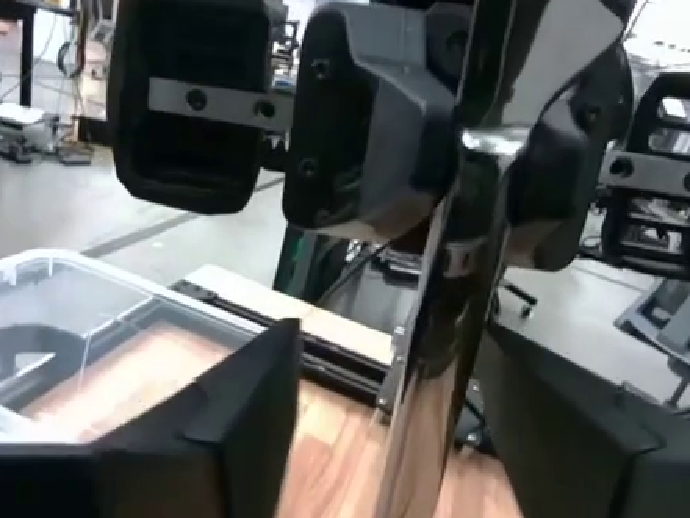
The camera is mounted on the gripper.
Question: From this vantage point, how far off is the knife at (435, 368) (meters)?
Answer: Approximately 0.091 meters.

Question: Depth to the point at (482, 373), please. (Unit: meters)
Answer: Approximately 0.103 meters.

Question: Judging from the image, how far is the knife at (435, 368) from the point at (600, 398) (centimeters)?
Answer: Approximately 2.8 centimeters.

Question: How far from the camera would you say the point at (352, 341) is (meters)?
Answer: Approximately 0.730 meters.

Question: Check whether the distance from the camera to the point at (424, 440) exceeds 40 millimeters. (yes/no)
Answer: Yes.

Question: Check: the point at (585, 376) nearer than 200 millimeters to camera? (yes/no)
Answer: Yes.

